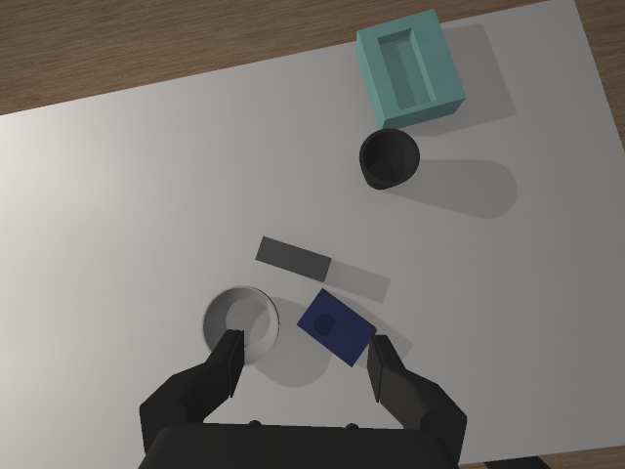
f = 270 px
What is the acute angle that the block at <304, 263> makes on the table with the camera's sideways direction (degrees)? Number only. 18
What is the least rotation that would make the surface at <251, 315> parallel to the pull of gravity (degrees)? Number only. 90
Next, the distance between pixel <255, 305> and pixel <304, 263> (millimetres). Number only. 98
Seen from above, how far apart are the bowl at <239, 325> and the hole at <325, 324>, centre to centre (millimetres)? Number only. 106
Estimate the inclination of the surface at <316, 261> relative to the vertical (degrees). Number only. 90
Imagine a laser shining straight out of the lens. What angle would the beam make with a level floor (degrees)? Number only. 82
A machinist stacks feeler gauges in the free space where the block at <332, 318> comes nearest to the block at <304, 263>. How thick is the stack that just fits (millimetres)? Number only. 10
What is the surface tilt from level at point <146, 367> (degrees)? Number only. 0
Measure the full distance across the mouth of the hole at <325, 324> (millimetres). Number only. 28
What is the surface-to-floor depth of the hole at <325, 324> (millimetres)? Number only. 12
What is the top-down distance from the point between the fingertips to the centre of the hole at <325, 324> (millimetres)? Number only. 26
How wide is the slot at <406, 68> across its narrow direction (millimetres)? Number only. 49
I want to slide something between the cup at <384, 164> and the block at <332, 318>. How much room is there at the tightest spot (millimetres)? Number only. 148
